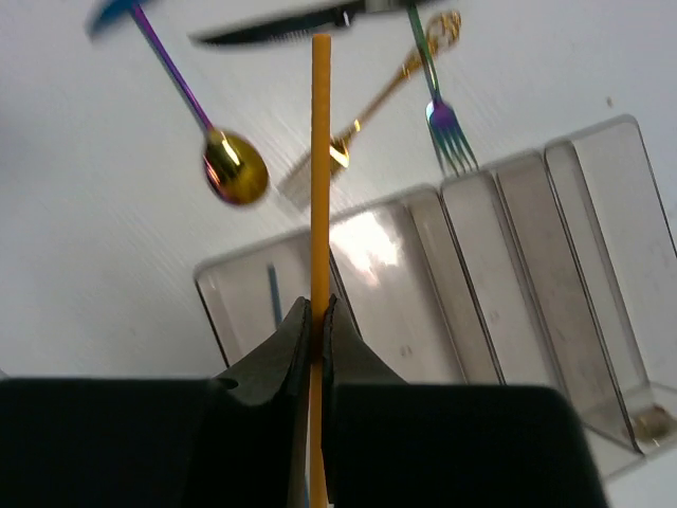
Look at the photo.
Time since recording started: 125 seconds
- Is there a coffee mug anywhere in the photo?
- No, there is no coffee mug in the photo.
- How far away from the viewer does the wooden chopstick @ (319,159) sit, in centimeters?
- 11.6 centimeters
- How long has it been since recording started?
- 125 seconds
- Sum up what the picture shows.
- The picture shows a gripper holding a thin stick above a clear compartment tray and scattered cutlery on a white surface.
- How far back from the lens is point (379,256), in centimeters?
- 31.5 centimeters
- how far point (146,337) from point (46,255)
Measure in centimeters.
- 8.6 centimeters
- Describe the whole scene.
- A black gripper holds a long, thin orange-brown stick upright over a white surface. Below it is a clear divided tray, and near the top lie colourful pieces of cutlery, including a spoon with a purple handle, a fork with purple tines and a dark knife.
